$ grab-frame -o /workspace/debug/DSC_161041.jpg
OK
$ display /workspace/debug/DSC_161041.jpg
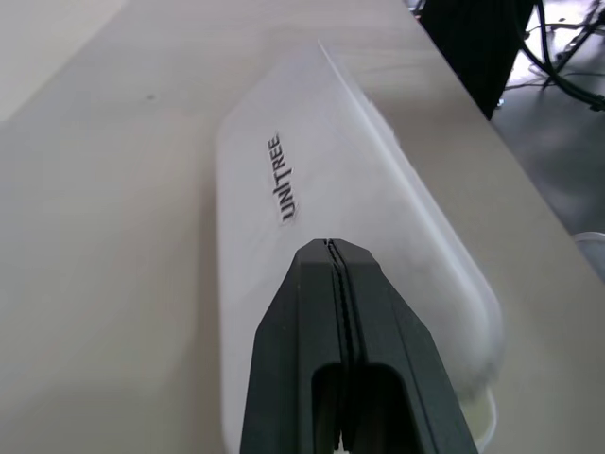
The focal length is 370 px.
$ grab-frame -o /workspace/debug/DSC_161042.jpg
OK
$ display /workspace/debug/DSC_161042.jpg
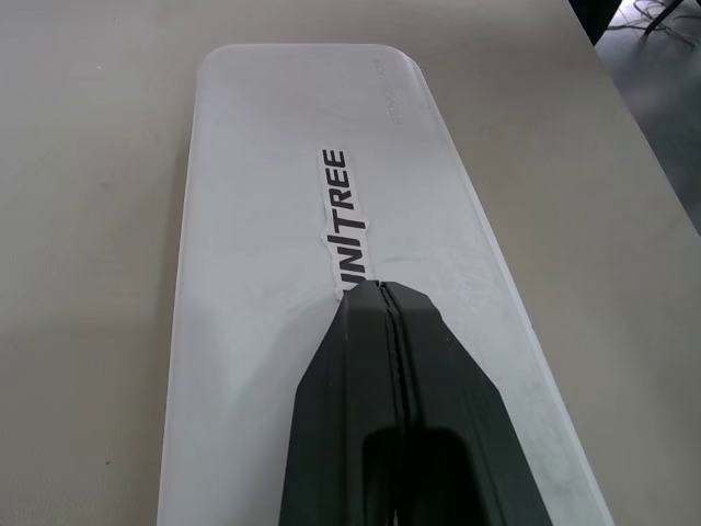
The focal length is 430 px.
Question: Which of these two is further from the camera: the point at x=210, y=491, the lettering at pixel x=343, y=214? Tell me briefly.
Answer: The farther one is the lettering at pixel x=343, y=214.

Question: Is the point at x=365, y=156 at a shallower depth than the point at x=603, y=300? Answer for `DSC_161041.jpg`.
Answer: Yes

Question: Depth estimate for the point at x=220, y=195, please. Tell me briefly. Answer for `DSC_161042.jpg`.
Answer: Around 11.9 cm.

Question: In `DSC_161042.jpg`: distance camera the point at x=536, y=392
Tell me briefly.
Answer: Maybe 9.1 cm.

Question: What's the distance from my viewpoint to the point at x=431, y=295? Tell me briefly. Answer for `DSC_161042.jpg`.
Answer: The camera is 10.5 cm from the point at x=431, y=295.

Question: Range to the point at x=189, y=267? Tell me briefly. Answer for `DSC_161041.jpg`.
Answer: The point at x=189, y=267 sits about 17.6 cm away.

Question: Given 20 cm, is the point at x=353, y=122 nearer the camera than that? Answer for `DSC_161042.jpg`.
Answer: Yes

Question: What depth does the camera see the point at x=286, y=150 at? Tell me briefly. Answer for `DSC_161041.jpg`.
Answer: About 15.4 cm from the camera.

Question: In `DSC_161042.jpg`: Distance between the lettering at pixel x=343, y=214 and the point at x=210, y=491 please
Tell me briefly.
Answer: roughly 7.2 cm

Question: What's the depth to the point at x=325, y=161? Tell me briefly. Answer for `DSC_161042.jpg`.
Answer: Its depth is about 13.0 cm.

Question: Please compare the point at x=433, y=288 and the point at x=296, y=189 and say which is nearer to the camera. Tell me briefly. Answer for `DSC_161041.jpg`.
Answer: The point at x=433, y=288.

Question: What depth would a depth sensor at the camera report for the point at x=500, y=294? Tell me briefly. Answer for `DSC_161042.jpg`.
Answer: 10.8 cm.

